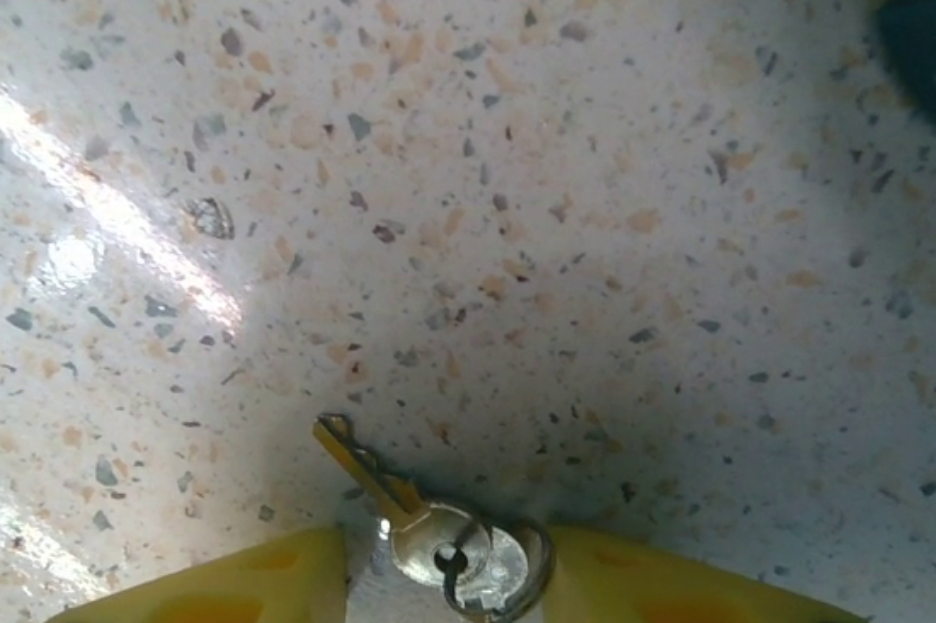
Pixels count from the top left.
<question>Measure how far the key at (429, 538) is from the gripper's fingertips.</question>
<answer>6 mm</answer>
